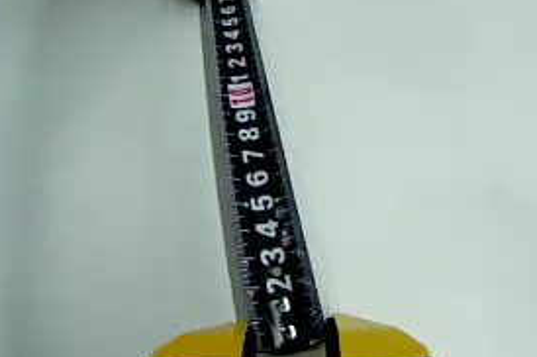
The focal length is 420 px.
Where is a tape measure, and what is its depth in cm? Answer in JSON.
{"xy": [277, 297], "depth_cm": 12.4}
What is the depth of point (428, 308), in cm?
12.9
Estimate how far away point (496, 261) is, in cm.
13.7
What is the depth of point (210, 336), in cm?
9.2
